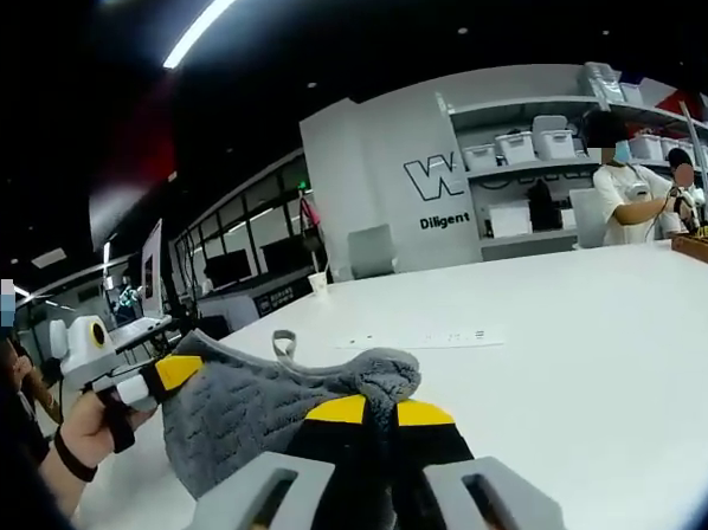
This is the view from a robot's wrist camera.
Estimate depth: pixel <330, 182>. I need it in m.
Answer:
Depth: 2.662 m.
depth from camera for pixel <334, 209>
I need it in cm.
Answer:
It's about 270.4 cm away.
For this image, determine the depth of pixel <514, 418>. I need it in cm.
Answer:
I'd estimate 16.3 cm.
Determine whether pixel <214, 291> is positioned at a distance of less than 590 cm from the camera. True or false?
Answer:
true
